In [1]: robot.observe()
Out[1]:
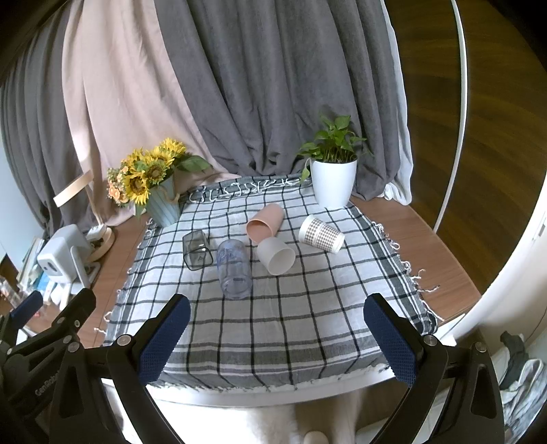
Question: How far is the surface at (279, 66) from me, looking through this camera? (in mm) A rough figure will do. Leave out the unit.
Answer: 452

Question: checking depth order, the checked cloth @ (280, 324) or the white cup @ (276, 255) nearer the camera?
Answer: checked cloth

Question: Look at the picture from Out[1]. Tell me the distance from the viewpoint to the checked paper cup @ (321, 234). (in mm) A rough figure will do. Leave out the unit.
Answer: 463

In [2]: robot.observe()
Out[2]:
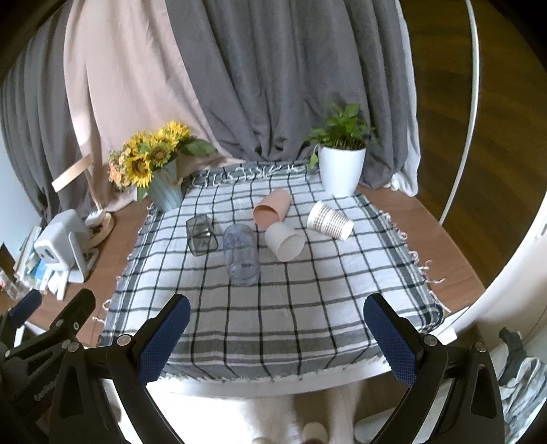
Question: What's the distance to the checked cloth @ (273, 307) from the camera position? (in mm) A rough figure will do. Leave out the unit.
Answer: 364

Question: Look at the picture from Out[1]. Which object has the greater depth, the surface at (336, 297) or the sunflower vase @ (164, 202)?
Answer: sunflower vase @ (164, 202)

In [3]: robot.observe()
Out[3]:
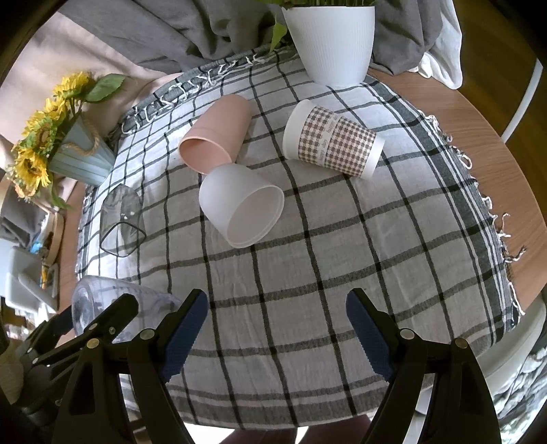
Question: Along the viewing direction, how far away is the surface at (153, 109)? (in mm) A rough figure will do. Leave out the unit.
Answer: 371

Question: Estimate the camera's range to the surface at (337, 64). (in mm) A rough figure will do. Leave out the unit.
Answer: 230

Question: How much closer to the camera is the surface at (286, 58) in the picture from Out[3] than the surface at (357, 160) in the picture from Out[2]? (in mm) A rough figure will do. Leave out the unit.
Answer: 192

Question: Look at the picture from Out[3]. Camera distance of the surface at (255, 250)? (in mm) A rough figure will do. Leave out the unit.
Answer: 217

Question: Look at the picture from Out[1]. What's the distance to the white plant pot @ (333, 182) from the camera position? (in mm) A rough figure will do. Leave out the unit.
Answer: 558

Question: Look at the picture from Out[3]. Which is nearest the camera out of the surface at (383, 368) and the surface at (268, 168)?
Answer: surface at (383, 368)

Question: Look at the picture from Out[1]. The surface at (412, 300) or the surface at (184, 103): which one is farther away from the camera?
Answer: surface at (184, 103)

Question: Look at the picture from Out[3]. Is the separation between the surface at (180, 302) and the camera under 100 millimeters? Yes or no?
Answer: no

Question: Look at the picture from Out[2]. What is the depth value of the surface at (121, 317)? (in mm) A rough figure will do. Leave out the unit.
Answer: 346

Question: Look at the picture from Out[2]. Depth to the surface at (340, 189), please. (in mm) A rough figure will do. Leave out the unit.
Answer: 595

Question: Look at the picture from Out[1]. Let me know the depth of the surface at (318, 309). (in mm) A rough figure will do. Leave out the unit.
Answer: 376

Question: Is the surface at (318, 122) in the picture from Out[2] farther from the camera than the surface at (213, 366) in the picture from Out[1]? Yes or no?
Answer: yes

